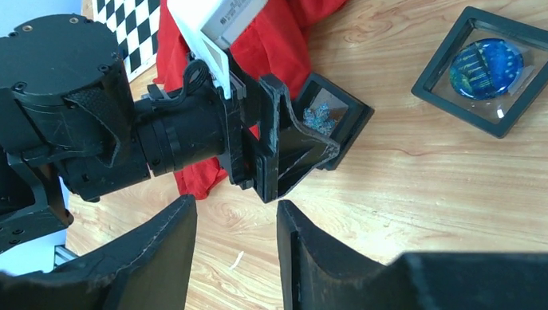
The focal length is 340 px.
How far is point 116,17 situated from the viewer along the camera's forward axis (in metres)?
0.646

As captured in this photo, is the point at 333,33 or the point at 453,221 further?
the point at 333,33

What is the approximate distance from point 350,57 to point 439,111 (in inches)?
3.82

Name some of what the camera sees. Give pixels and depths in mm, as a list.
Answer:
- case (348, 109): 312 mm

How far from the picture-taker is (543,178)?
24.0cm

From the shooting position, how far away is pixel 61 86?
5.74 inches

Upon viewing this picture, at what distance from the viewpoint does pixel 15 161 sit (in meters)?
0.170

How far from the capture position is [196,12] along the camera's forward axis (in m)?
0.187

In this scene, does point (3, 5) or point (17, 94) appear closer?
point (17, 94)

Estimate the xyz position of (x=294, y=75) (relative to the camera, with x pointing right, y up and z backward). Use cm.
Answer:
(2.0, 8.0, -34.8)

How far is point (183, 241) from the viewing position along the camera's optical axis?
0.387 feet

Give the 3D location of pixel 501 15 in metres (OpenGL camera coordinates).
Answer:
(0.164, 0.101, -0.261)

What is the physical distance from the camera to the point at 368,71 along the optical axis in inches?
12.67

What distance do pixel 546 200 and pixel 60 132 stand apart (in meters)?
0.301

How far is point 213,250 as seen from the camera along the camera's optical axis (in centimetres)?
43.7

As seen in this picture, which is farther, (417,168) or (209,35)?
(417,168)

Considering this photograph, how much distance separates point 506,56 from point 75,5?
0.896m

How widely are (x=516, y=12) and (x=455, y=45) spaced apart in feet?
0.143
